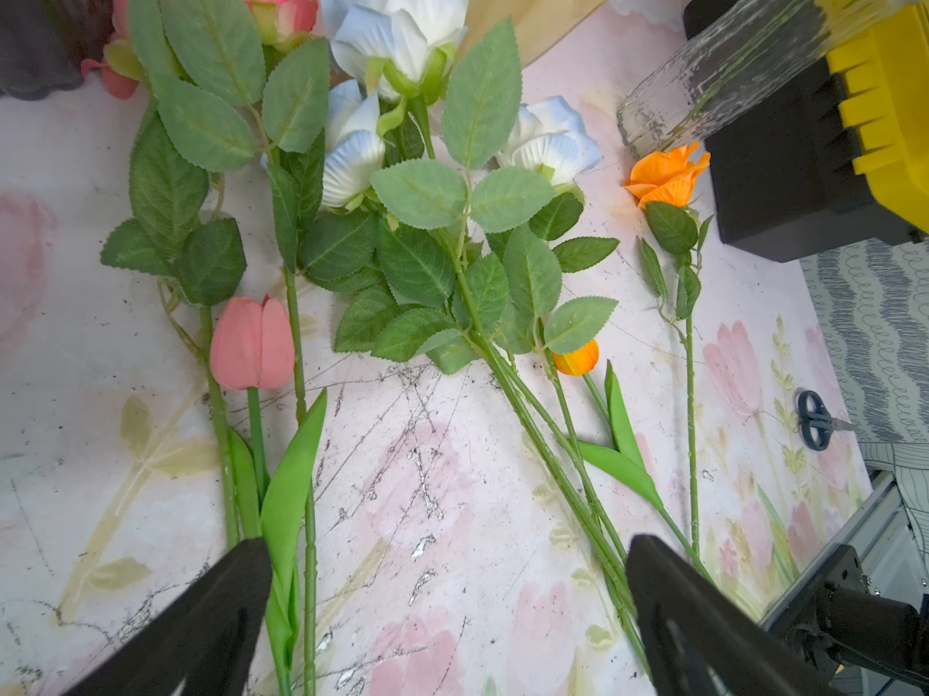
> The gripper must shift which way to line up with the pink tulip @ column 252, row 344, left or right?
Left
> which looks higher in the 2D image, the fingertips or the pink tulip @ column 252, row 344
The pink tulip @ column 252, row 344
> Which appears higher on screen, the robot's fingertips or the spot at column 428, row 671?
The robot's fingertips
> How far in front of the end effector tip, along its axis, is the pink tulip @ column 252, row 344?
Approximately 9.7cm
